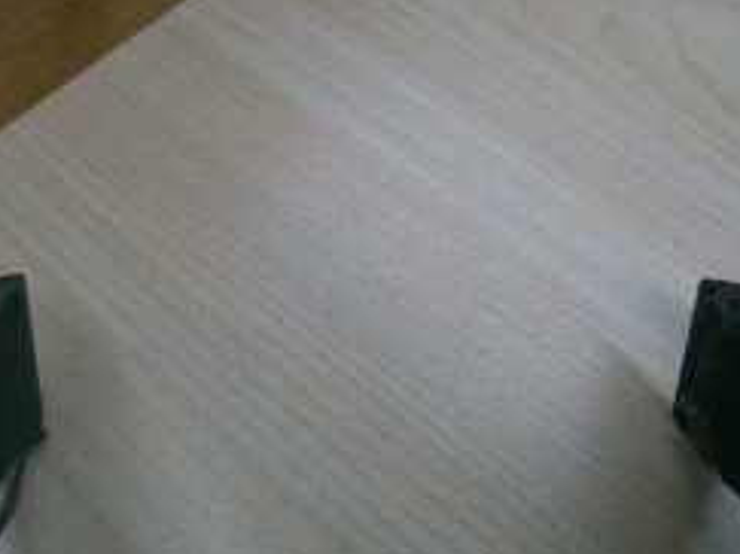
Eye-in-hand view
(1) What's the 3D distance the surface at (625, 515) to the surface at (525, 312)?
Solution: roughly 3.1 cm
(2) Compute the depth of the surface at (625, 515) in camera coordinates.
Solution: roughly 9.5 cm
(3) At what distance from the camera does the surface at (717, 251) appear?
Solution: roughly 11.5 cm
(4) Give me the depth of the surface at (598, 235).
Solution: roughly 11.5 cm
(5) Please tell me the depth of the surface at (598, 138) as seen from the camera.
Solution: roughly 12.4 cm
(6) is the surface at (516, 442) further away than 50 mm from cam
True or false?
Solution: true
